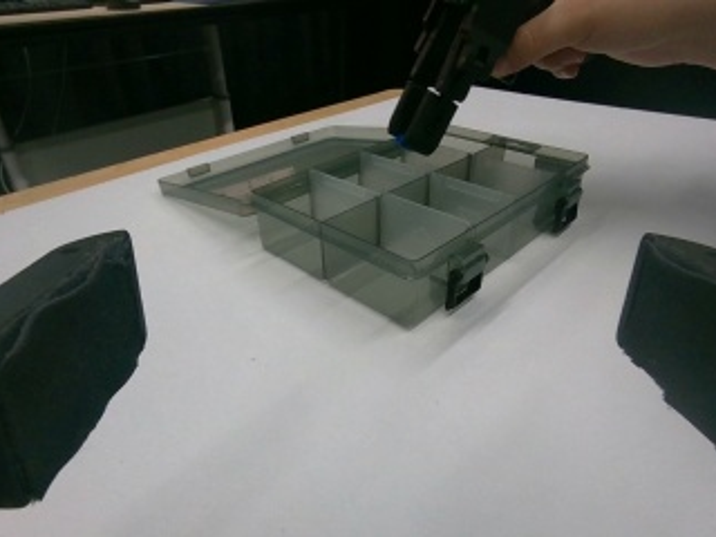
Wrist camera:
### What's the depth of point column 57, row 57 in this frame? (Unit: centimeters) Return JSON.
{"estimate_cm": 140.2}

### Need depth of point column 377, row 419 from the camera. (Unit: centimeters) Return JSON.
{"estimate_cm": 19.6}

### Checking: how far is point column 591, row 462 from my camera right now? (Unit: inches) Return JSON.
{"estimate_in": 7.0}

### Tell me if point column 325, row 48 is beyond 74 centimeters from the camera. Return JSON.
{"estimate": true}

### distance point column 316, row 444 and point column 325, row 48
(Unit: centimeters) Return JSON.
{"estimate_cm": 171.5}

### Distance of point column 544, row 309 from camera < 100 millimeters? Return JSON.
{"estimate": false}

